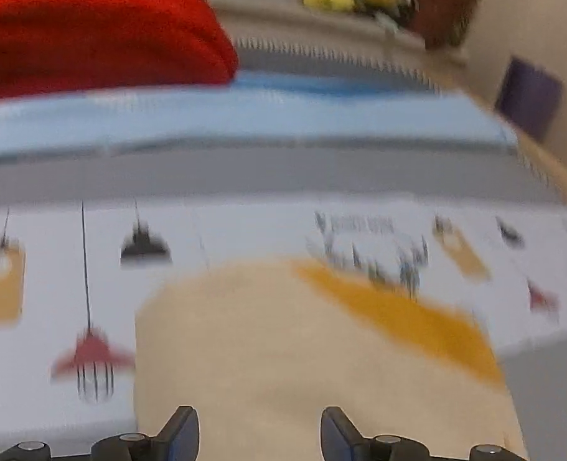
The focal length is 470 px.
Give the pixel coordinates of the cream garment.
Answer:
(307, 376)

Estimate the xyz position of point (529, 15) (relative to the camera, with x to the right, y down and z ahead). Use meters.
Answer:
(0.927, -0.858, 1.453)

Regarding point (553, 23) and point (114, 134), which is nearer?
point (114, 134)

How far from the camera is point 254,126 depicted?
81.0 cm

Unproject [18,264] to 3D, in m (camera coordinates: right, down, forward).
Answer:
(-0.286, 0.027, 0.444)

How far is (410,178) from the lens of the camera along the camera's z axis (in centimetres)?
82.5

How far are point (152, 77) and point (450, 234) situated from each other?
0.578m

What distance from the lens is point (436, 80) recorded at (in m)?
1.519

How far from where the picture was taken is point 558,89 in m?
1.366

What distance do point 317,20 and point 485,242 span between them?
955 millimetres

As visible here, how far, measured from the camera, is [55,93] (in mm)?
737

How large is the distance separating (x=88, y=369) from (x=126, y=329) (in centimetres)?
5.9

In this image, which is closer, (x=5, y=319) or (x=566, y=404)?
(x=5, y=319)

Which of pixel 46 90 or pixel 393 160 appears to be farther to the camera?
pixel 393 160

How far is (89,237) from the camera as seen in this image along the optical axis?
0.505m

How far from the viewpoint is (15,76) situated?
68.0cm

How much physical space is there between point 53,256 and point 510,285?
0.612 meters

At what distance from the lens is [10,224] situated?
1.612ft
